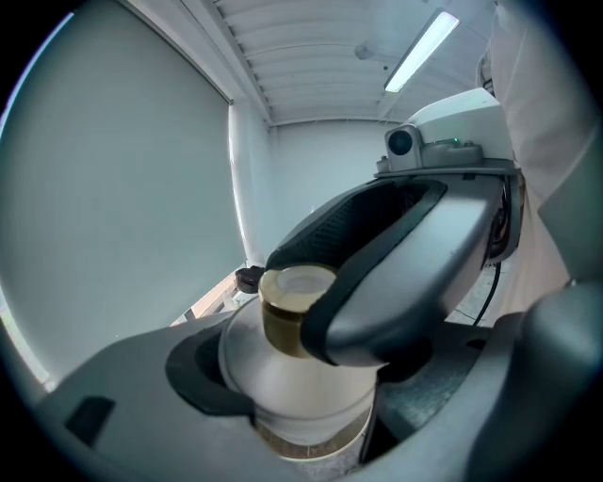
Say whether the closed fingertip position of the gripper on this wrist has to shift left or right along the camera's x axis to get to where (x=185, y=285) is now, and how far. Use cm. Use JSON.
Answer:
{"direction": "left", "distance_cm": 77.1}

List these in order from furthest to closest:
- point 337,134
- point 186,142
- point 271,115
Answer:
point 337,134 > point 271,115 > point 186,142

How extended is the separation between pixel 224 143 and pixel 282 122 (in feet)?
4.59

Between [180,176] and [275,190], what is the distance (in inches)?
71.45

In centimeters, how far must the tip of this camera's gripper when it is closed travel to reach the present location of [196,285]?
108.0

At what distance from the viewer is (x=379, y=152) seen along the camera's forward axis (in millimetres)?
2257

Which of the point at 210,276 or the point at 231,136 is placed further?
the point at 231,136

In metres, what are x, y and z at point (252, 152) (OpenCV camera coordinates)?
(-0.602, -1.024, 1.470)

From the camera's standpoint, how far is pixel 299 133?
2.21 m

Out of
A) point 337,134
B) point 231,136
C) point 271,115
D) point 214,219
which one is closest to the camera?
point 214,219

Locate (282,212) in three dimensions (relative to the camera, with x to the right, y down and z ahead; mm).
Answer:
(-400, -501, 2544)

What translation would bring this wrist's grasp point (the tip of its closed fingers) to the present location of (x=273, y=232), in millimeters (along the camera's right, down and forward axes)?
(-472, -170, 2027)

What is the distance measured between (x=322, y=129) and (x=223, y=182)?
6.746ft

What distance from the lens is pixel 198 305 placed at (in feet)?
3.29

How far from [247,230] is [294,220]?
45.31 inches

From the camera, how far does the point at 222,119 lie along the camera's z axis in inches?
44.60

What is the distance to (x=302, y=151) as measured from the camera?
2.29 m

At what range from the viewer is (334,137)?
87.51 inches

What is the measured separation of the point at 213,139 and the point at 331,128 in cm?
207.4

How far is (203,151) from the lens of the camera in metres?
0.93

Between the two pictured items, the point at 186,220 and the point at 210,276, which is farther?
the point at 210,276

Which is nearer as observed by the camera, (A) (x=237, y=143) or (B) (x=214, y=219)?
(B) (x=214, y=219)

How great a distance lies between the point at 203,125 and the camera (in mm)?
869

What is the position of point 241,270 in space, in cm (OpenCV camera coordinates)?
(-62.9, 31.3, 134.9)

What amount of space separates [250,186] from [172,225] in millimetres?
943

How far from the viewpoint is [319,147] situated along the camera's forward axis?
2273 millimetres

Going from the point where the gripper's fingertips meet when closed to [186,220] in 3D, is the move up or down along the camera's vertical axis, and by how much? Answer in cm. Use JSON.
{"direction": "up", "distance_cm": 18.1}
